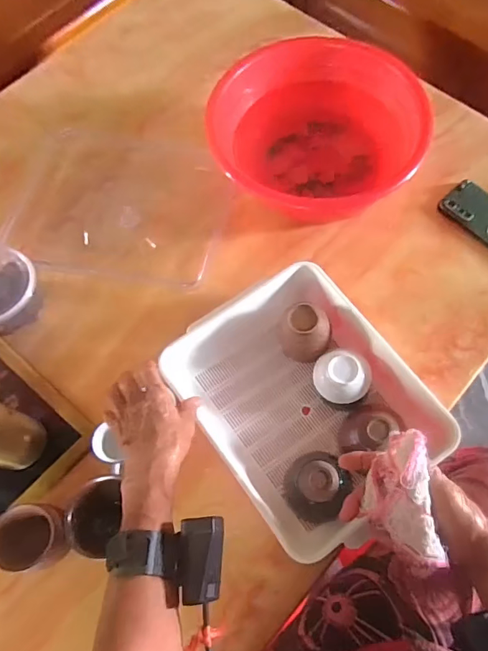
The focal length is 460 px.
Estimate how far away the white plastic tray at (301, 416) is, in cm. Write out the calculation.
Endpoints: (204, 317), (362, 542)
Real size ≈ 34.0 cm
Apparent size = √((362 - 204)² + (542 - 317)²) = 275 px
Depth = focal length × real size / apparent size = 460 × 34.0 / 275 = 56.9 cm
